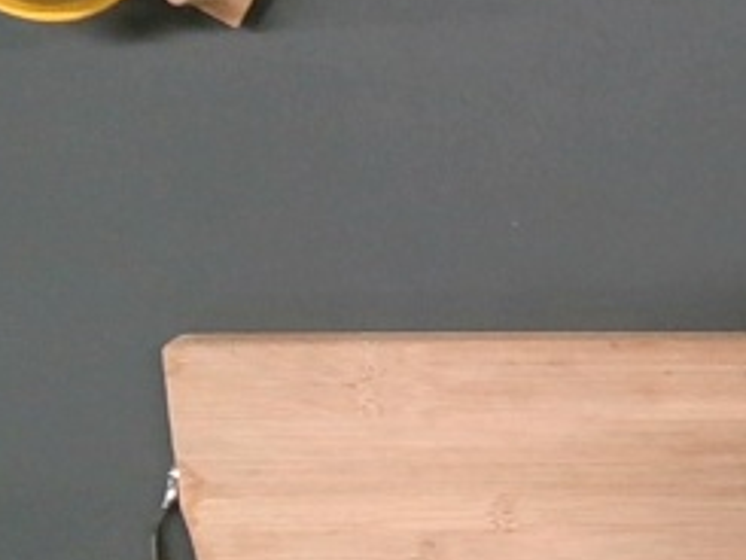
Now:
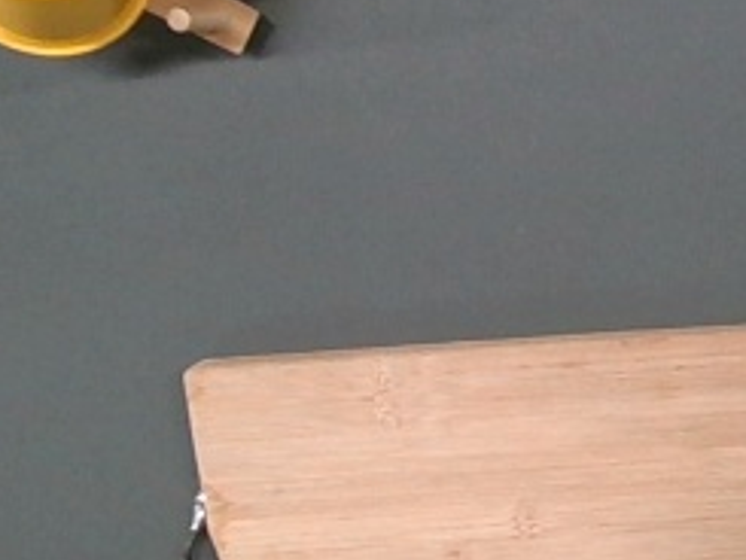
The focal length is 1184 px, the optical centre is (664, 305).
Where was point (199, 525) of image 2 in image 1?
[171, 500]
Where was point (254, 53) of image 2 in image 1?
[251, 26]
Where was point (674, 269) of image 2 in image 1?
[668, 273]
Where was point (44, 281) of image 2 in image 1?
[22, 245]
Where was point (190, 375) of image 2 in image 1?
[169, 350]
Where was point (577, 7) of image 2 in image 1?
[586, 1]
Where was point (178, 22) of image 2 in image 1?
out of view
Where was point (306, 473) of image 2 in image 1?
[283, 455]
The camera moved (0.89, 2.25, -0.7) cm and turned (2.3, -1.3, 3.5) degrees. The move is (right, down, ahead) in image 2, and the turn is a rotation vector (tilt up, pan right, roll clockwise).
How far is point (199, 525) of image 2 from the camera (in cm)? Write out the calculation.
In image 1: (171, 500)
Lens distortion: small
Corrected for the turn = (171, 500) rotated by (-2.3, 1.3, -3.5) degrees = (213, 576)
Shift in y = 576 − 525 = 51 px
Pixels from centre = 576 − 305 = 271 px
Depth = (focal length × move down − pixels from centre × move ahead) / shift = (1184 × 2.25 − 271 × (-0.7)) / 51 = (2664 − (-189.7)) / 51 = 2853.7 / 51 = 56.0 cm
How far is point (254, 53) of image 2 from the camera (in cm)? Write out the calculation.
In image 1: (251, 26)
Lens distortion: small
Corrected for the turn = (251, 26) rotated by (-2.3, 1.3, -3.5) degrees = (270, 102)
Shift in y = 102 − 53 = 49 px
Pixels from centre = 102 − 305 = -203 px
Depth = (focal length × move down − pixels from centre × move ahead) / shift = (1184 × 2.25 − (-203) × (-0.7)) / 49 = (2664 − 142.1) / 49 = 2521.9 / 49 = 51.5 cm
